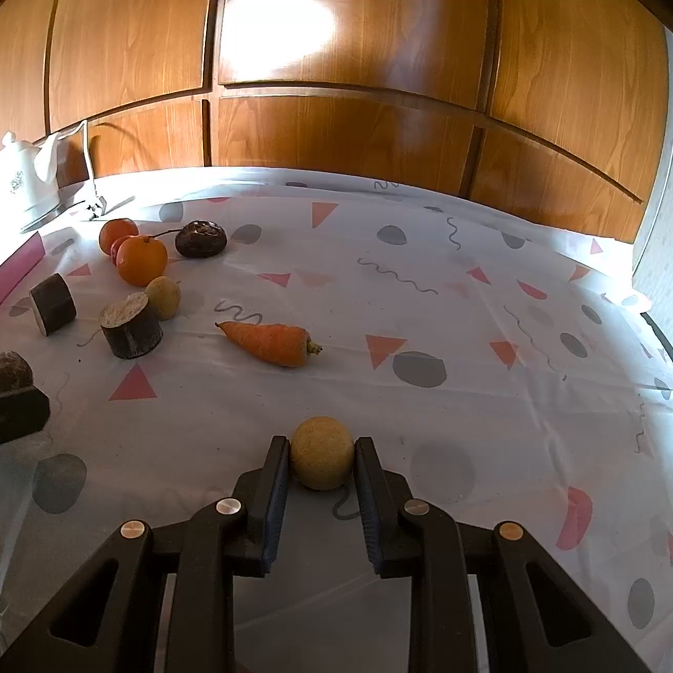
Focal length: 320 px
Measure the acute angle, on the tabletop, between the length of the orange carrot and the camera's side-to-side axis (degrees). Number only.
20
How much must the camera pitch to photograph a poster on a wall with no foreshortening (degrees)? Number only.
39
